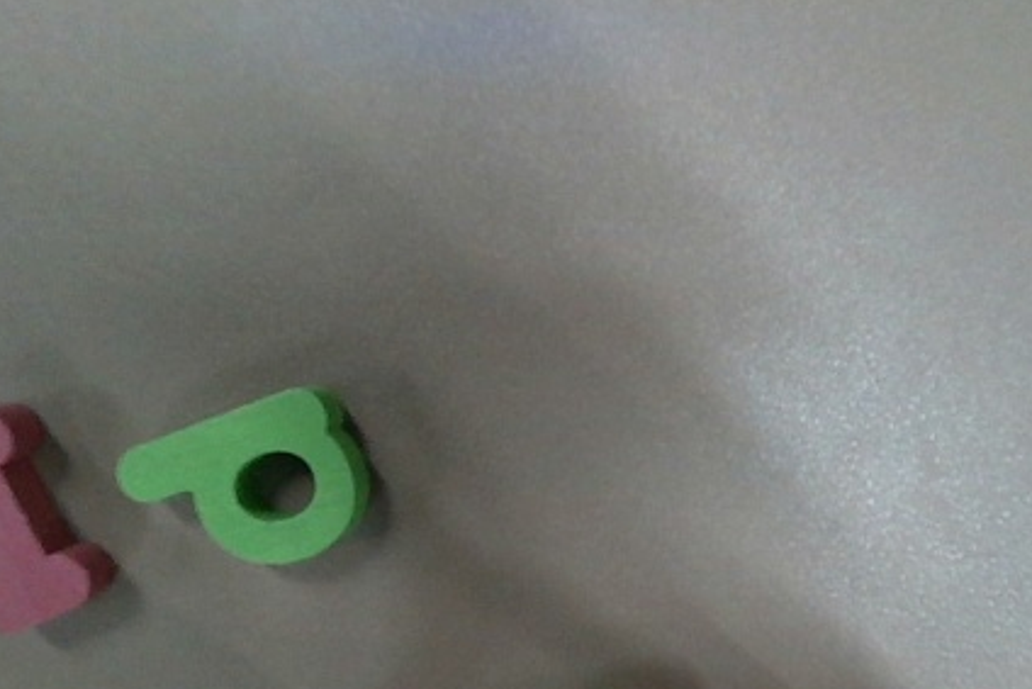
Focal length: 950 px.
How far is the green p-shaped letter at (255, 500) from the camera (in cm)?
13.8
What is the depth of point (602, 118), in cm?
13.9
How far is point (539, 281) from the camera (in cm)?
14.2
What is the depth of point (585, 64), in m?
0.138
